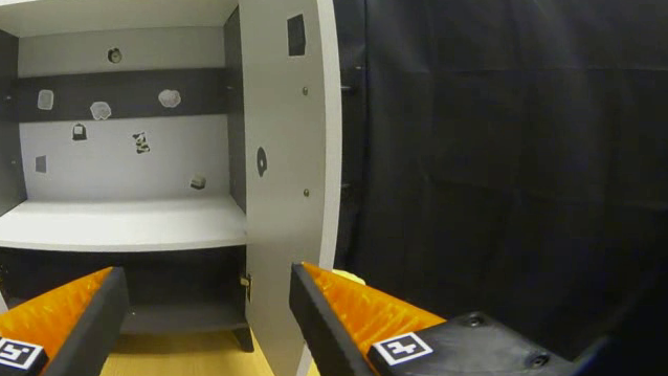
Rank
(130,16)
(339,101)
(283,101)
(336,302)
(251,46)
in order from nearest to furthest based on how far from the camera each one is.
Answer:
(336,302) → (339,101) → (283,101) → (251,46) → (130,16)

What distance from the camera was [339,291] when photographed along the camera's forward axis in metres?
0.139

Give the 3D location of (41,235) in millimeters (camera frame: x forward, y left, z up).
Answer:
(413, 482, -127)

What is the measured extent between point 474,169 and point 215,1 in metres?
0.913

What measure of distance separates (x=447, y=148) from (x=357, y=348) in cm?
107.7

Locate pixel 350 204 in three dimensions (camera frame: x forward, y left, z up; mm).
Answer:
(1357, -68, -77)

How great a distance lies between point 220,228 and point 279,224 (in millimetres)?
234

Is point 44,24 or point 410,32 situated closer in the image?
point 44,24

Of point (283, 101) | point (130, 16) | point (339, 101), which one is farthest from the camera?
point (130, 16)

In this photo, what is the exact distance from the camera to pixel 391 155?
1266 mm

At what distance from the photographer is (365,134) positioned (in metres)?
1.333

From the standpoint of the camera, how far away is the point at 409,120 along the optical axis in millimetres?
1187

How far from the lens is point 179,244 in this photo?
0.493m

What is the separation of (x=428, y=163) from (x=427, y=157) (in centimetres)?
2.4

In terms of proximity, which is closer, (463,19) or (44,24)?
(44,24)

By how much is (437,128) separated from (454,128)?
0.072m

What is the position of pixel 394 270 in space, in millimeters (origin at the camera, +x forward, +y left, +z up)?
(1275, -255, -365)

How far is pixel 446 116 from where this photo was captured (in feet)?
3.534

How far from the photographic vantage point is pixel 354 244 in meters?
1.420

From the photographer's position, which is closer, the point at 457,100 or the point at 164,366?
the point at 164,366

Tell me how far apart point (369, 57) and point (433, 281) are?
100.6cm

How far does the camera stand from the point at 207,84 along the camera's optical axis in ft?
2.352

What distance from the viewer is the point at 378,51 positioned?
1251mm
